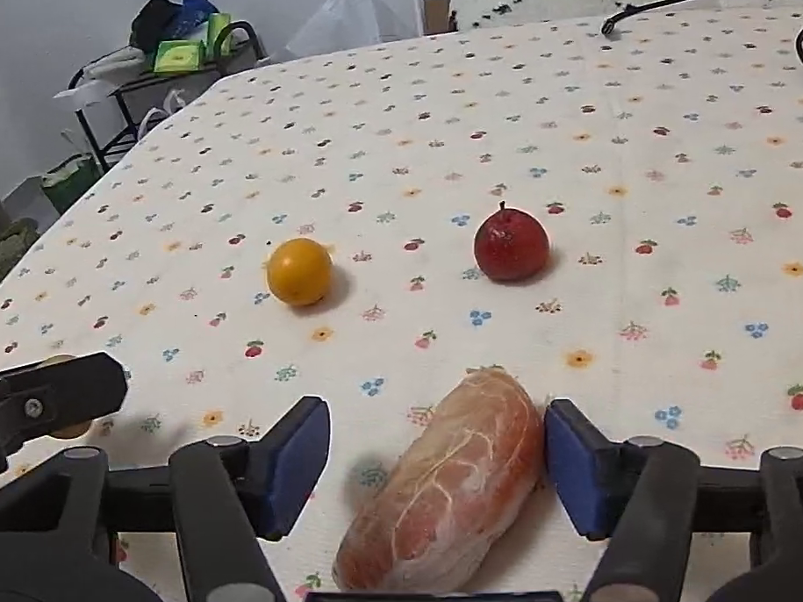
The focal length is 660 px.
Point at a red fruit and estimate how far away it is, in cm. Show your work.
Position in the image: (511, 240)
Endpoints: (484, 222), (538, 272)
Size in the image = √((538 − 484)² + (272 − 222)²) = 74 px
True size ≈ 2.5 cm
Distance from the camera = focal length × true size ÷ size in the image = 660 × 2.5 ÷ 74 = 22.3 cm
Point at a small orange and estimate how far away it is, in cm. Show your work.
Position in the image: (301, 268)
Endpoints: (298, 238), (298, 306)
Size in the image = 306 − 238 = 68 px
True size ≈ 2.5 cm
Distance from the camera = focal length × true size ÷ size in the image = 660 × 2.5 ÷ 68 = 24.3 cm
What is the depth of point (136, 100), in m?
1.961
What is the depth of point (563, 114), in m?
0.318
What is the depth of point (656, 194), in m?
0.244
